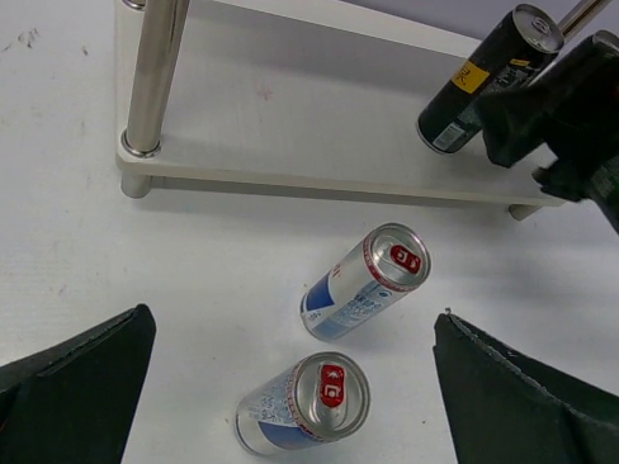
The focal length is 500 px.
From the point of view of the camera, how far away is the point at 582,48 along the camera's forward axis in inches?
12.80

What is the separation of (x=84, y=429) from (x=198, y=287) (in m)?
0.33

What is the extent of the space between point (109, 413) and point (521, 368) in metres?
0.10

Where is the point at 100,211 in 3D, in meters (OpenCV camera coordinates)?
(-0.178, -0.018, 0.424)

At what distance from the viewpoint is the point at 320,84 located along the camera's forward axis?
1.648ft

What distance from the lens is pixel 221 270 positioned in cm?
44.1

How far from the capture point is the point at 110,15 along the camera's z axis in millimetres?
521

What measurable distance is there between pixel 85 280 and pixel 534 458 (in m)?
0.38

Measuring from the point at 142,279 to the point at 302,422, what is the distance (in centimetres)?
20.3

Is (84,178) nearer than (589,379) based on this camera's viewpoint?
Yes

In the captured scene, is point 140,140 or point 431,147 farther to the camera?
point 431,147

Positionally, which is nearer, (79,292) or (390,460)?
(79,292)

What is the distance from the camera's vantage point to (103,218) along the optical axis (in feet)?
1.38

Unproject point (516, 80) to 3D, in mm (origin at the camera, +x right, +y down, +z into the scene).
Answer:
(178, -130, 431)

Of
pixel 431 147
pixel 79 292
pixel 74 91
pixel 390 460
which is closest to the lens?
pixel 79 292

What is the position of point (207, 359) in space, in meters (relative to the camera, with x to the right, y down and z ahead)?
(-0.084, 0.104, 0.401)

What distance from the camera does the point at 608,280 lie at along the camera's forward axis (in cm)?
64.4

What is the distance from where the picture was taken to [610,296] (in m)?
0.63

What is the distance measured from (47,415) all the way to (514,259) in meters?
0.58

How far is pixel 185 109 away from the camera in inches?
16.71

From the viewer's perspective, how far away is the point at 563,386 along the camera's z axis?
0.287ft

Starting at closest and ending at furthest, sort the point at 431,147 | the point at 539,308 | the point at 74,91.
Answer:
the point at 74,91, the point at 431,147, the point at 539,308

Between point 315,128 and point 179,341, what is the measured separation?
0.23 metres
